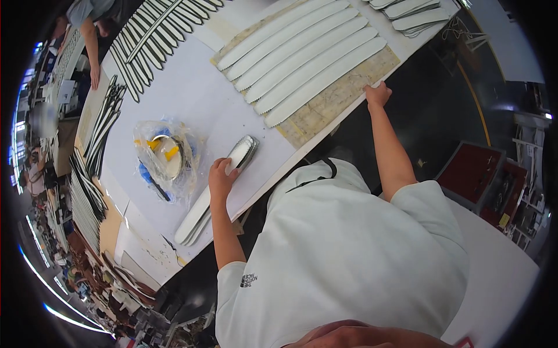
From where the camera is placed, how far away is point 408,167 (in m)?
0.34

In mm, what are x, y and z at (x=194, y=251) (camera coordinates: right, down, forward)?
(-411, 382, 687)

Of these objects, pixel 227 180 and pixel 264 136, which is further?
pixel 264 136

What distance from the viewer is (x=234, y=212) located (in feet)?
2.11

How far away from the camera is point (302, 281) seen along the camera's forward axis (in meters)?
0.20

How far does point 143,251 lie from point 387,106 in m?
2.18

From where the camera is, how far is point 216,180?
495 millimetres

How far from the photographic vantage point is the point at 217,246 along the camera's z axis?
440 mm

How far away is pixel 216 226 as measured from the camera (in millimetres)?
457

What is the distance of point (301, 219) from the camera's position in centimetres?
34.3

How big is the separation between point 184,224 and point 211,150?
1.142ft

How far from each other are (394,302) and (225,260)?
1.392ft

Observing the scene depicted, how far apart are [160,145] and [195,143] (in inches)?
6.33

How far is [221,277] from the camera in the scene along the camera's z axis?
1.212ft

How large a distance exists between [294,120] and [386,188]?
13.92 inches

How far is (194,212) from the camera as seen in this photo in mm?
636

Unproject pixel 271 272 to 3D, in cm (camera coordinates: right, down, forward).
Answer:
(-1.9, 15.8, 23.7)

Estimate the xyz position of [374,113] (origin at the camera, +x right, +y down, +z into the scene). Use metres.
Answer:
(0.256, -0.155, 0.440)

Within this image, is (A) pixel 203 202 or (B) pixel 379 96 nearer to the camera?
(B) pixel 379 96

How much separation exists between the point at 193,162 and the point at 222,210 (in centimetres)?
20.0

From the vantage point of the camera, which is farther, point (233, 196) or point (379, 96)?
point (233, 196)
